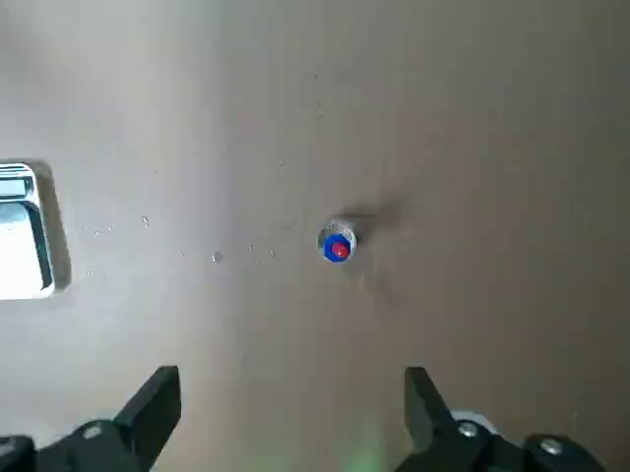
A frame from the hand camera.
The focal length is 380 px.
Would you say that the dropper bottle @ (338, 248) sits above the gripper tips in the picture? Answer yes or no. yes
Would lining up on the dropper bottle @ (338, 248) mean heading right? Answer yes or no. yes
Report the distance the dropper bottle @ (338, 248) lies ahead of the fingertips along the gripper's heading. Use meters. 0.320
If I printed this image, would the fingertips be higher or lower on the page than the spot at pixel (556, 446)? higher
